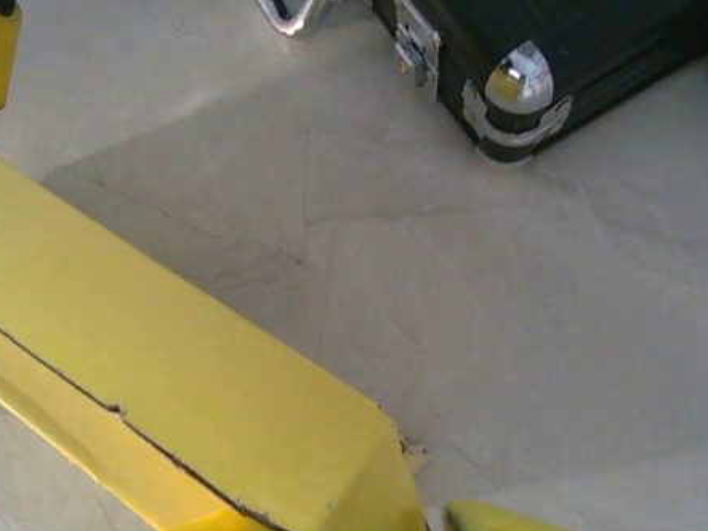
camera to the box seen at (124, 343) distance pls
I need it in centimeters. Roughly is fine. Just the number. 10
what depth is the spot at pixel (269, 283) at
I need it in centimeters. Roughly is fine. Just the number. 25
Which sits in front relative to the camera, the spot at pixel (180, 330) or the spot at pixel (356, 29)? spot at pixel (180, 330)
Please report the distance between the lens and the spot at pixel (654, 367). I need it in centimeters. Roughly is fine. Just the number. 22
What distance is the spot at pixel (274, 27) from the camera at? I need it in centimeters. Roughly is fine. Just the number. 28
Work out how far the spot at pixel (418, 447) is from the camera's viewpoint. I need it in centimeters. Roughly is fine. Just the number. 22
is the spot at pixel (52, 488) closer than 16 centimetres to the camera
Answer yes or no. no
